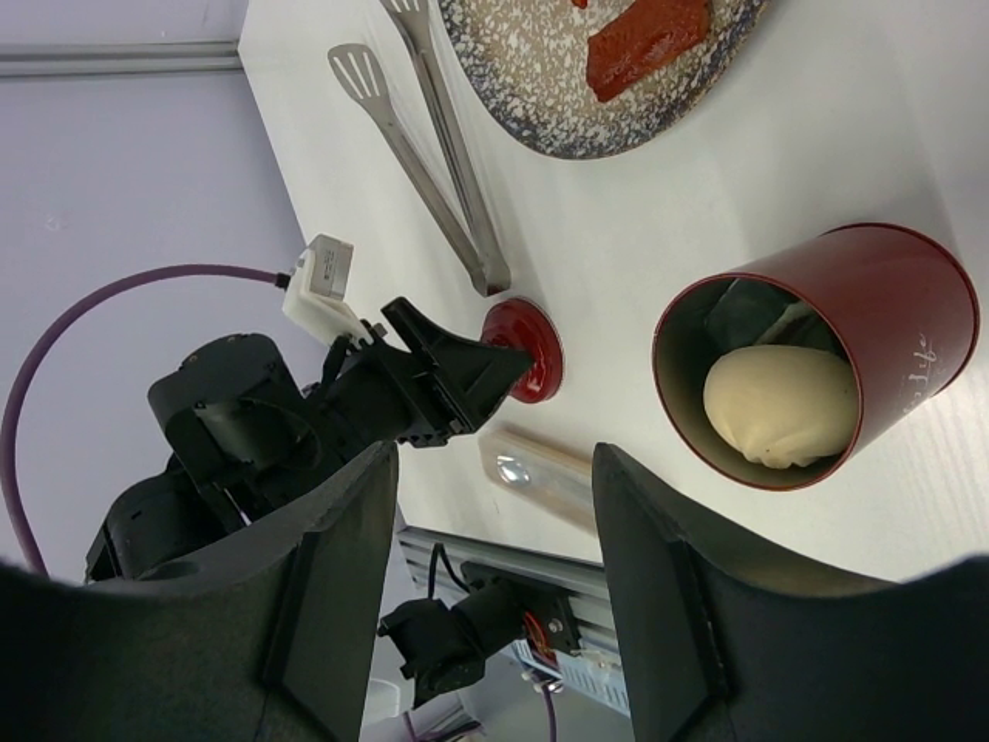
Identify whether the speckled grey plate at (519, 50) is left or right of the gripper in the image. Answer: Right
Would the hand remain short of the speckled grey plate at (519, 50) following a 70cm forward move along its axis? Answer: No
